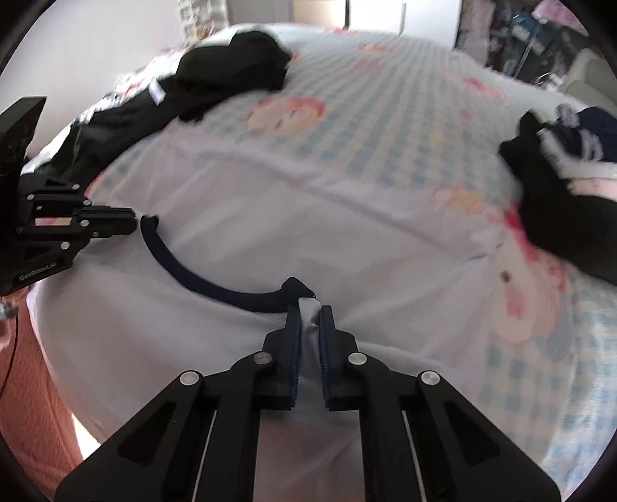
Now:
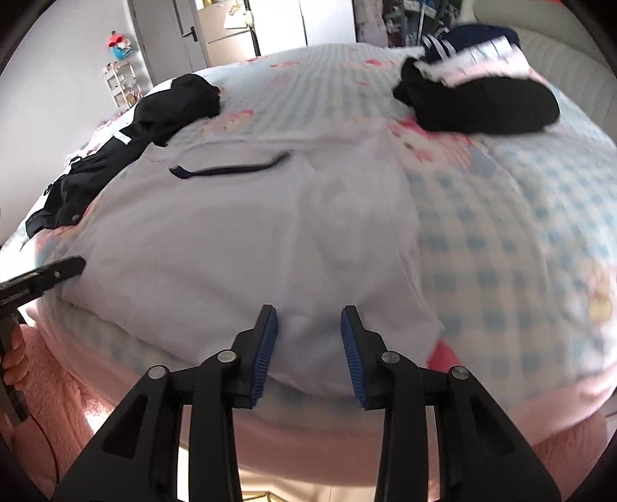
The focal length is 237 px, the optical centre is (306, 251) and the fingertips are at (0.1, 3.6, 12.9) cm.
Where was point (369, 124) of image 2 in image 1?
[476, 221]
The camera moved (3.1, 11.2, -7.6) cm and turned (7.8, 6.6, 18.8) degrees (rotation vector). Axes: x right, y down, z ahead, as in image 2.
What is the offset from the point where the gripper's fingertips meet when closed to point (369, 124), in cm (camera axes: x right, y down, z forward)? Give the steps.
In image 1: (476, 221)
Lens distortion: too large to triangulate
Depth: about 24.5 cm
Right of the camera: about 7.5 cm
Down from the camera: about -15.1 cm
From the fingertips = (right, down, depth) - fingertips = (7.5, -15.1, 24.5) - (0.1, 3.6, 12.9) = (7.4, -18.7, 11.6) cm
Would closing now pinch that exact spot? no
